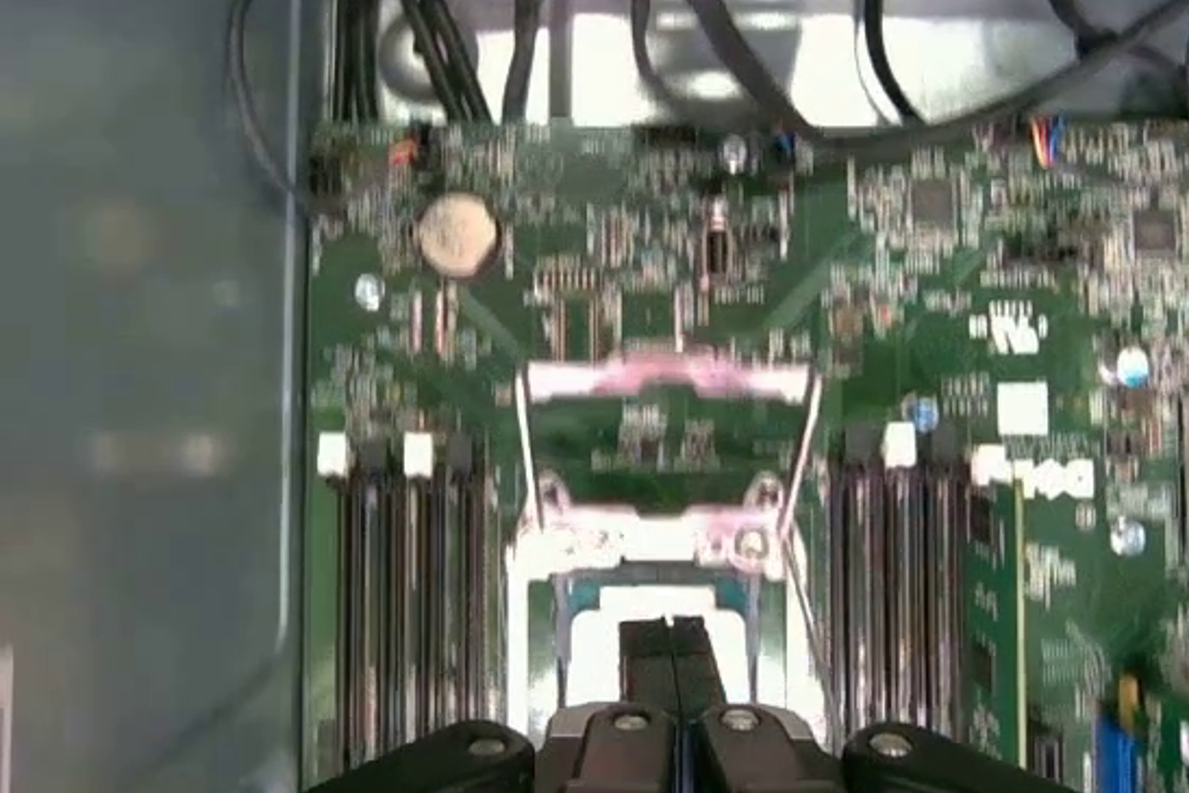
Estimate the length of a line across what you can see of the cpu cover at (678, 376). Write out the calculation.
Actual span ≈ 7.0 cm
Edge pixels: (531, 375), (807, 377)
Apparent span = √((807 - 531)² + (377 - 375)²) = 276 px
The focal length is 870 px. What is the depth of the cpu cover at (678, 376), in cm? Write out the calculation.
Distance = focal length · actual span / apparent span = 870 · 7.0 / 276 = 22.1 cm
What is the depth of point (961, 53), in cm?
23.9
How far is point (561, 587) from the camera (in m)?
0.21
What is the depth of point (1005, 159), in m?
0.23
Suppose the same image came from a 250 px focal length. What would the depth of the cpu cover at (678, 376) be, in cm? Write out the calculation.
Distance = focal length · actual span / apparent span = 250 · 7.0 / 276 = 6.3 cm
